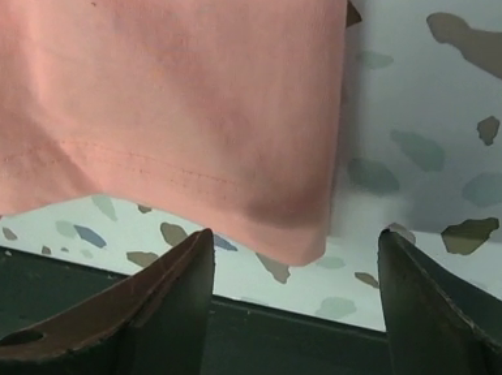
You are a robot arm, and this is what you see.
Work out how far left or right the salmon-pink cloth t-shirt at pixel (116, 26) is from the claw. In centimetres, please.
left: 4.5
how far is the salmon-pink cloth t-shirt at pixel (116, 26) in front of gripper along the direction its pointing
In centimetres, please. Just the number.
3.0
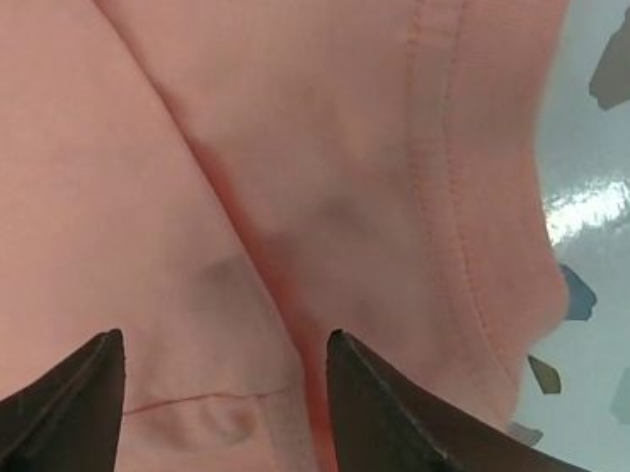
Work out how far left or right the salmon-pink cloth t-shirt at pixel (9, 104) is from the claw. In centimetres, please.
left: 5.5
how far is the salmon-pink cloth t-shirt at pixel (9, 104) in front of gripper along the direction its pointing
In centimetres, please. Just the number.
6.0
